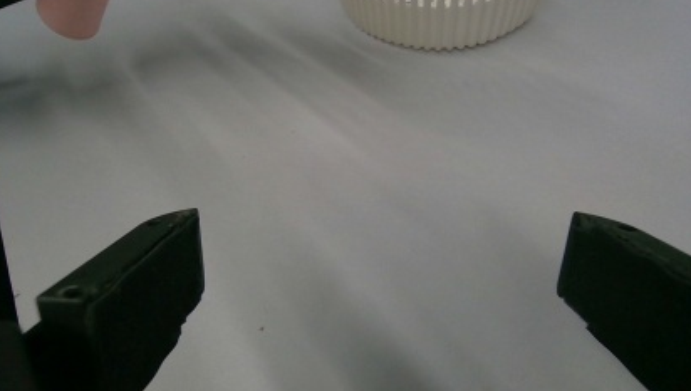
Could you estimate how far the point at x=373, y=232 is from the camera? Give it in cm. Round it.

17 centimetres

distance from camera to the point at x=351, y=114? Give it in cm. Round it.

22 centimetres

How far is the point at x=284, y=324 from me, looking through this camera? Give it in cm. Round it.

15 centimetres

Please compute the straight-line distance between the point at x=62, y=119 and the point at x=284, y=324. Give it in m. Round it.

0.24 metres

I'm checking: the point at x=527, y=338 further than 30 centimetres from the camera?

no

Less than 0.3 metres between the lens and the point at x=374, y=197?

yes

